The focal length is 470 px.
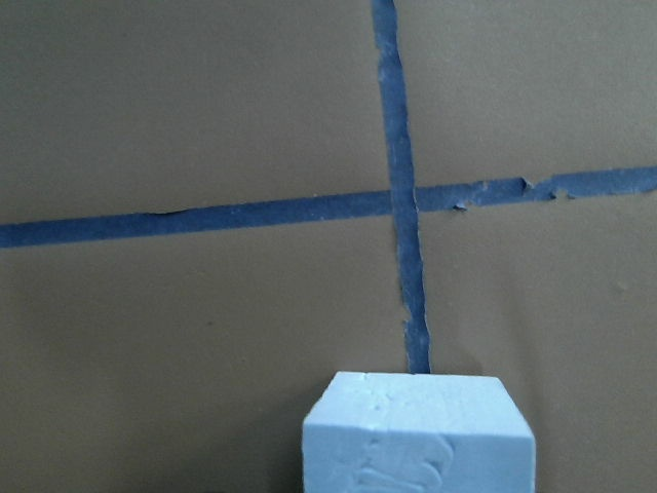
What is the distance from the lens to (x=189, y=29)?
7.64 inches

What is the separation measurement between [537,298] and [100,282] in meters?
0.174

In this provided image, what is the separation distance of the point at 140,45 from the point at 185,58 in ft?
0.065

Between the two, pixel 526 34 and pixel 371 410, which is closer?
pixel 371 410

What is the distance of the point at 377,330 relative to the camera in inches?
7.38

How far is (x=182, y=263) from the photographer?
7.55 inches

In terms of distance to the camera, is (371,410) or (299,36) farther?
(299,36)

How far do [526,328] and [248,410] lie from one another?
0.114 m

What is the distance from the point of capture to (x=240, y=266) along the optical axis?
0.191 meters

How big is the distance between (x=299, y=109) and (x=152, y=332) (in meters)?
0.108

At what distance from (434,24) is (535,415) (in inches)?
6.25

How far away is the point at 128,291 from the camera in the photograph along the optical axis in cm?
19.2

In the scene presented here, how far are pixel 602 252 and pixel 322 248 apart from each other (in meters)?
0.109

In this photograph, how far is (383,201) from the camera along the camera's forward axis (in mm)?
189

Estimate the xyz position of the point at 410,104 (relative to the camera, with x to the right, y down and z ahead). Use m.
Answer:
(0.032, -0.056, 0.189)

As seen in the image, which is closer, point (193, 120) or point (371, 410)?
point (371, 410)

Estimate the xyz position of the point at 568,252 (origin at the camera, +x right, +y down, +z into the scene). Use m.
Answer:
(0.093, 0.003, 0.185)

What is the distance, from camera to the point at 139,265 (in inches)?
7.58

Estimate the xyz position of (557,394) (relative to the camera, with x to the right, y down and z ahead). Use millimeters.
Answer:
(88, 58, 183)

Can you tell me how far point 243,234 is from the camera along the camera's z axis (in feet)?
0.626

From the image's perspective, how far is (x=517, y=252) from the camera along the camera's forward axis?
0.186 meters
